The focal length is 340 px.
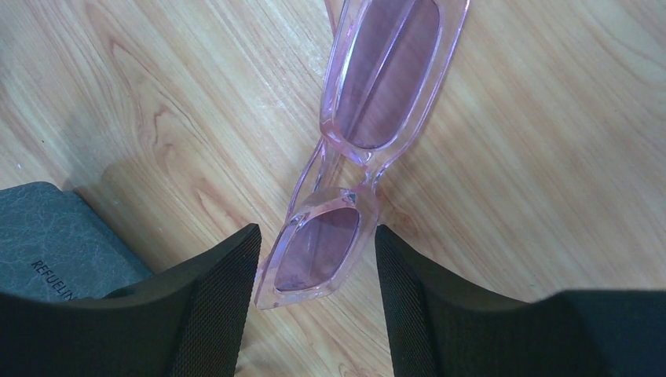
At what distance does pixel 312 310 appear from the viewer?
0.183m

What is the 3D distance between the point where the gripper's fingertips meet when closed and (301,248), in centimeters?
1.4

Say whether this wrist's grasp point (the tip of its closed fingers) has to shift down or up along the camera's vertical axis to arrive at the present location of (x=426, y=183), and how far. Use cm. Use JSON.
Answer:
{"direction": "up", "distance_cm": 2.1}

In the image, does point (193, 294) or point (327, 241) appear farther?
point (327, 241)

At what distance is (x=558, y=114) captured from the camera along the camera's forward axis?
0.112m

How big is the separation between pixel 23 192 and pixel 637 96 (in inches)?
10.87

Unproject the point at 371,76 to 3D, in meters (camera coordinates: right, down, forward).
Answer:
(0.016, -0.042, 0.129)

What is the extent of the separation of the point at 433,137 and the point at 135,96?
15.1 cm

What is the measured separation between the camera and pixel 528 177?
0.401ft

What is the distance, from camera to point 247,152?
16.2 cm

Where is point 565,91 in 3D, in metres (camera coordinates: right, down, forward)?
(0.077, -0.031, 0.109)

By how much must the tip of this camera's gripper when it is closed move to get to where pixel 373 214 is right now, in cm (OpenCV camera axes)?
(2.5, -0.7, 0.0)

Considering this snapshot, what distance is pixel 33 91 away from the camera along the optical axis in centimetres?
20.2

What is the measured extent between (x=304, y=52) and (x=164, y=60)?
0.241ft

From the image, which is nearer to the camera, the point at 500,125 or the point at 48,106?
the point at 500,125

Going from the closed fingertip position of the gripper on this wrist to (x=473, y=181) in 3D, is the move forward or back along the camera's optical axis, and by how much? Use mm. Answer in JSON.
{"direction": "back", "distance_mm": 19}

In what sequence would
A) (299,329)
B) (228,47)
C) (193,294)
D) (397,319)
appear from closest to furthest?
(193,294), (397,319), (228,47), (299,329)

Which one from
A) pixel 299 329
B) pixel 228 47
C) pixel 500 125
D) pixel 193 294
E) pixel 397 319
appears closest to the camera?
pixel 193 294

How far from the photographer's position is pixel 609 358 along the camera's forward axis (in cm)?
3.0

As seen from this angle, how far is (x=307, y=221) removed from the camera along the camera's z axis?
15.1 centimetres

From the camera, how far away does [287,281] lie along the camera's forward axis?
16.5 cm

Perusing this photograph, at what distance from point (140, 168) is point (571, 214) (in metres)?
0.209

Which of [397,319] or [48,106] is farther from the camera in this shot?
[48,106]

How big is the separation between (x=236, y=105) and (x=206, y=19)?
0.038 metres

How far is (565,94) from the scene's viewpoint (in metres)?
0.110

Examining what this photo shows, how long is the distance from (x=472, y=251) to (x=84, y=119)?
0.219 meters

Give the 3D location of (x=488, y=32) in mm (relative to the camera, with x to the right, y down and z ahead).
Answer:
(53, -51, 111)
